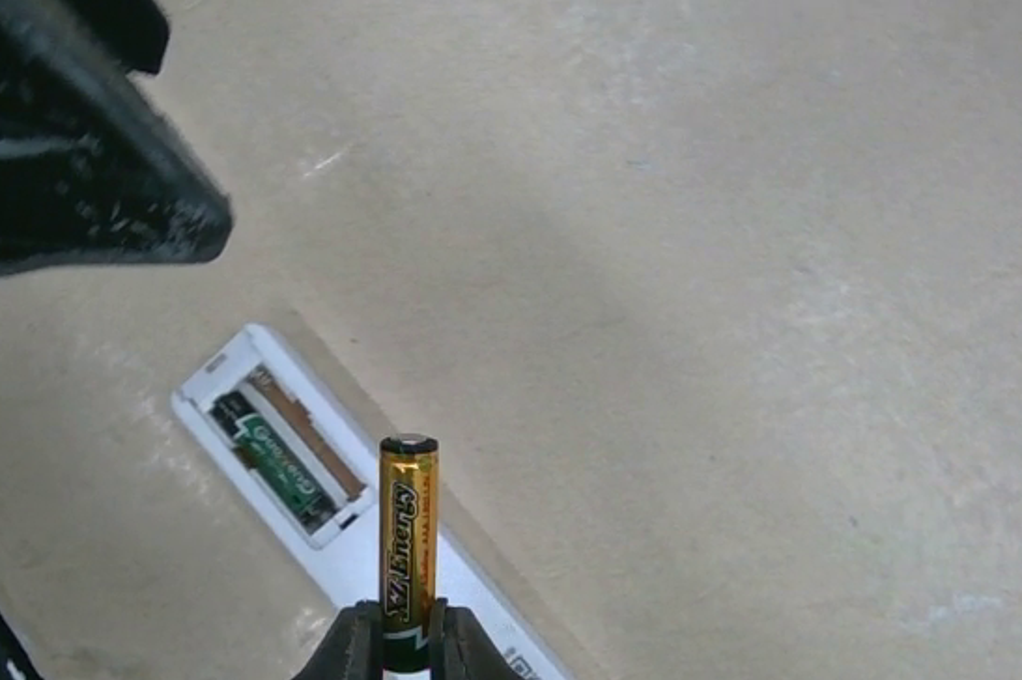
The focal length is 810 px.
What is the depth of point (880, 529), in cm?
22.3
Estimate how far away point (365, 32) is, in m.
0.240
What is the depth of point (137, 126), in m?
0.115
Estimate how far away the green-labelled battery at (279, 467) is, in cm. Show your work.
Real size ~ 4.6 cm
Endpoints: (220, 398), (325, 521)
Size in the image = sqrt((325 - 220)**2 + (521 - 398)**2) = 162 px
Distance from the camera = focal length * real size / size in the image = 810 * 4.6 / 162 = 23.0 cm
